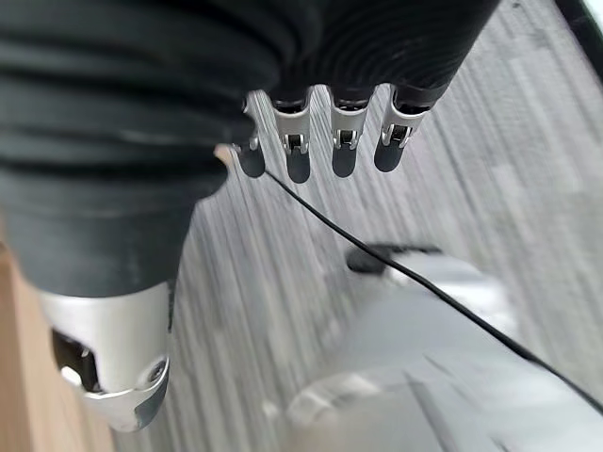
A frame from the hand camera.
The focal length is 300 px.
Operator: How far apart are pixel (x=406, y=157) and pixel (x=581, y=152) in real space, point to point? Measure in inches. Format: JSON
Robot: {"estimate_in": 14}
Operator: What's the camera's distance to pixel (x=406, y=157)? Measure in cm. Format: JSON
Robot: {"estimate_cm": 63}
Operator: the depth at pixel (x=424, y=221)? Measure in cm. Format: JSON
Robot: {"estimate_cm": 60}
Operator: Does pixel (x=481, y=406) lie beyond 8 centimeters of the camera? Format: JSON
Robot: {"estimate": true}
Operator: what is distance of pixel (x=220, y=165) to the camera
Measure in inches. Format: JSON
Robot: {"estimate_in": 3}
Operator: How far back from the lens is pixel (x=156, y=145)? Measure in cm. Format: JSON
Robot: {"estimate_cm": 5}
